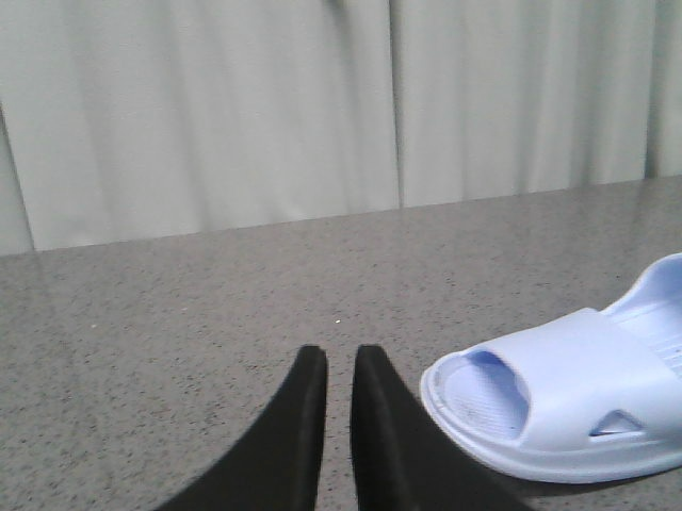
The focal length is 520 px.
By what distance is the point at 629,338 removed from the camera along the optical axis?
0.299 meters

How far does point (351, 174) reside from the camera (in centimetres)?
66.1

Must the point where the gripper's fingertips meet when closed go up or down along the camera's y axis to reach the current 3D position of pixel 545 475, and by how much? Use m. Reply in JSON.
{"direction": "down", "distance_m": 0.087}

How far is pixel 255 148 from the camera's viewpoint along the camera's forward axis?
2.035ft

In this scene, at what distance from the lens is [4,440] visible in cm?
31.9

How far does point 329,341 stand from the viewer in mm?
407

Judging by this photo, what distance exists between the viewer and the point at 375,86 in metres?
0.620

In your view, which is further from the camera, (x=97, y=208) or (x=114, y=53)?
(x=97, y=208)

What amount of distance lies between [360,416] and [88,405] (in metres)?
0.314

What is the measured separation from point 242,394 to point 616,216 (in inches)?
19.98

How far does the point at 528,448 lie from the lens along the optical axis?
0.855ft

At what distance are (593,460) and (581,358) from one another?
0.052 meters

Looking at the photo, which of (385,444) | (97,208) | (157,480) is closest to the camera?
(385,444)

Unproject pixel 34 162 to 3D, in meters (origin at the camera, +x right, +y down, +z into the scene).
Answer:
(-0.313, -0.073, 0.540)

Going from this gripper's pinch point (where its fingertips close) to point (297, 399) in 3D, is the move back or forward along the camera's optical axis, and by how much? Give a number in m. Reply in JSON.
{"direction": "back", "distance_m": 0.029}

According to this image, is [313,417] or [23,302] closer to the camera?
[313,417]

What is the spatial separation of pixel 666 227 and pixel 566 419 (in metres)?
0.437

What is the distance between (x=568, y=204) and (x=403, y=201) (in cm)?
21.3

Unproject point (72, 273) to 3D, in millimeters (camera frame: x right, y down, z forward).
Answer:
(-270, 39, 533)

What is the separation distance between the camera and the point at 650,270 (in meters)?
0.356

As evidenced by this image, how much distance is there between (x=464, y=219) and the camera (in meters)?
0.645

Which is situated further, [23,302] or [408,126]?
[408,126]

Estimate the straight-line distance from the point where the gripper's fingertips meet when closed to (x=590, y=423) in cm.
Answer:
20.5

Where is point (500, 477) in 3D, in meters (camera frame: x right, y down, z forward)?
(0.085, 0.130, 0.284)

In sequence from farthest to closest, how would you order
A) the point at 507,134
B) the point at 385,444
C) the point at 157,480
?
the point at 507,134 → the point at 157,480 → the point at 385,444

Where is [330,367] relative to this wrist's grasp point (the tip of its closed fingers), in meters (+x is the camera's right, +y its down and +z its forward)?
(-0.007, 0.063, 0.260)

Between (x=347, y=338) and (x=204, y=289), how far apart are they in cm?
16.0
